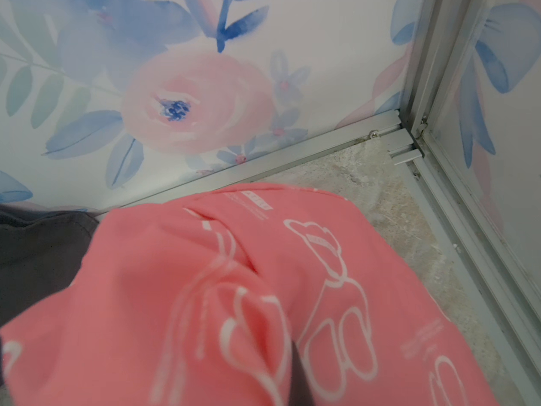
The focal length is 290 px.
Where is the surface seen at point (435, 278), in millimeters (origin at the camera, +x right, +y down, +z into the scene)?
(140, 59, 244)

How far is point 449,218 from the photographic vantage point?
273mm

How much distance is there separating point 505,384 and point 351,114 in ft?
0.88

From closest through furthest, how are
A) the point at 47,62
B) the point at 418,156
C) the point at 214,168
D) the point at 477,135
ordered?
1. the point at 47,62
2. the point at 477,135
3. the point at 418,156
4. the point at 214,168

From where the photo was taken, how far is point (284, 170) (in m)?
0.34

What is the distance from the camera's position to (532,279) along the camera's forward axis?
0.877ft

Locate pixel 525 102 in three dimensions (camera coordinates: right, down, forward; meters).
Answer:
(0.197, -0.073, 0.214)

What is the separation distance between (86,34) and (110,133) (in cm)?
9.4

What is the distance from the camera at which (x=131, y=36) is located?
0.21 m

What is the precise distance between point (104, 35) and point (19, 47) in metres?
0.06

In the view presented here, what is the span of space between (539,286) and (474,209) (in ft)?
0.27

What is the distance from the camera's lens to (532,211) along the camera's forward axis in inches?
9.54

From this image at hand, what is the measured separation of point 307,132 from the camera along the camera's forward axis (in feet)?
1.14

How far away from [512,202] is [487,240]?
48mm

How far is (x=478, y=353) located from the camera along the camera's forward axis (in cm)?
21.8

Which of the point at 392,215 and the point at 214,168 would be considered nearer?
the point at 392,215

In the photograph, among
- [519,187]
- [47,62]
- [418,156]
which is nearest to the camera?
[47,62]

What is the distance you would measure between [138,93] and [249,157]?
0.14m

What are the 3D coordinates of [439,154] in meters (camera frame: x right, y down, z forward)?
(0.193, -0.052, 0.322)

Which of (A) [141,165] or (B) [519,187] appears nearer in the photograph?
(B) [519,187]

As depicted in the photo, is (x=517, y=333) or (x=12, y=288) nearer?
(x=517, y=333)

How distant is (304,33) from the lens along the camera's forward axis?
0.24 metres

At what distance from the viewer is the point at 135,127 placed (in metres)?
0.28
